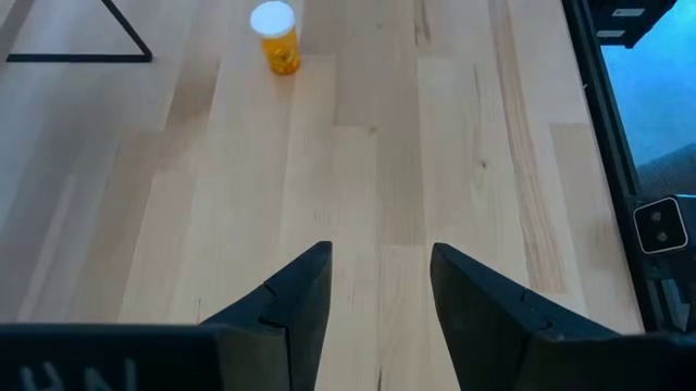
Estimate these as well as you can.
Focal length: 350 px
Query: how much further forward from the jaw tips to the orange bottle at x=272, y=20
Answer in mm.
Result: 299 mm
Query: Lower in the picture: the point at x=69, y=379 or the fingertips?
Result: the point at x=69, y=379
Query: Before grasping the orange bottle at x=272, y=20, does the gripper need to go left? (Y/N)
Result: Y
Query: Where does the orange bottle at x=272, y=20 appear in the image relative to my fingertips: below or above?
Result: above
